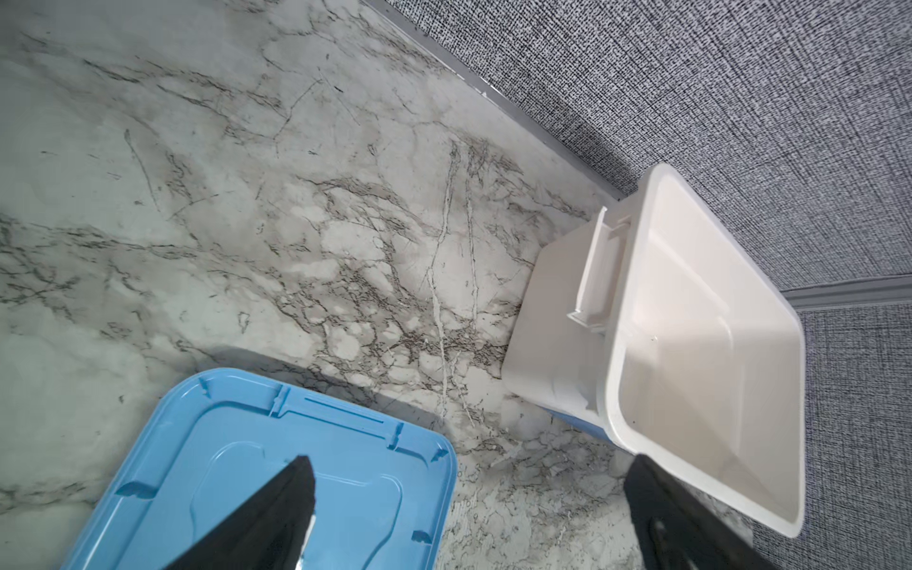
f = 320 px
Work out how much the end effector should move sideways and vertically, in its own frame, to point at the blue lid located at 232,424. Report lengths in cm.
Left 18.0 centimeters / down 10.6 centimeters.
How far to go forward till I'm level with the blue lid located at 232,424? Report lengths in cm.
11.7 centimeters.
